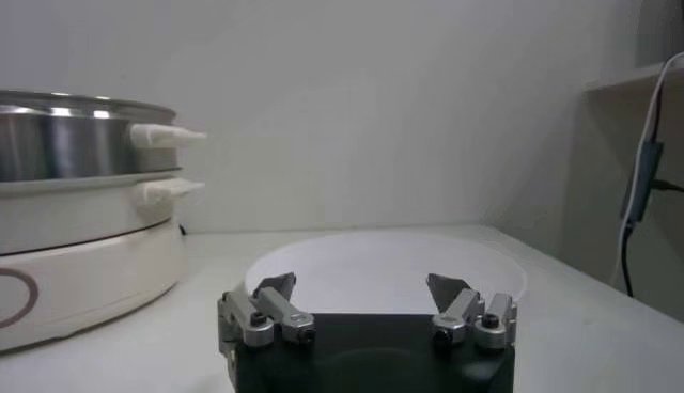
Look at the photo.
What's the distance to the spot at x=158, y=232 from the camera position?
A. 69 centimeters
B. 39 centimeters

B.

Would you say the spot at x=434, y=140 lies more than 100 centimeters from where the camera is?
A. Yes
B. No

B.

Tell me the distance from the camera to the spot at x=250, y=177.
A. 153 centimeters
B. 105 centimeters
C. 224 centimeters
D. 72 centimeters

D.

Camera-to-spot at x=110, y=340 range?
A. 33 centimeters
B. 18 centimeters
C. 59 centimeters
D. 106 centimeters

A.

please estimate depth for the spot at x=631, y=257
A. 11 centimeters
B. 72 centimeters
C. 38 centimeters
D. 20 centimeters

B.

